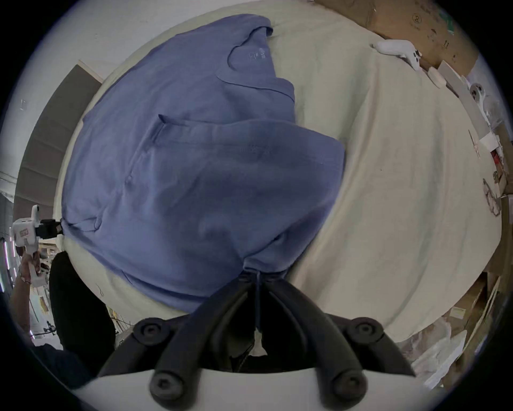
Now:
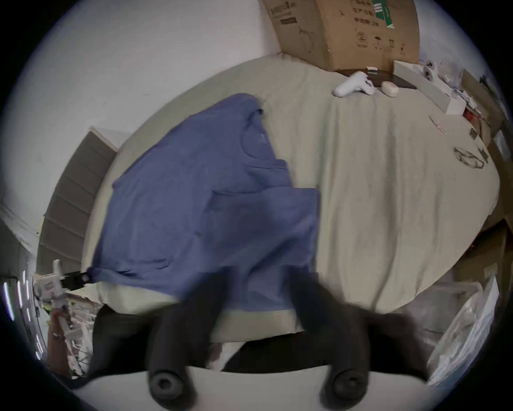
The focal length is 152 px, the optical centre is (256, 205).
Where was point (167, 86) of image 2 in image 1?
[167, 10]
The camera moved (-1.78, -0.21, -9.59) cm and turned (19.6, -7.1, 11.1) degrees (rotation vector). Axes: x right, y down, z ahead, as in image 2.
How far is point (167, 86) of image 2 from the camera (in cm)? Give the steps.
In image 1: (167, 10)
Lens distortion: too large to triangulate
Depth by eye ≈ 67.6 cm
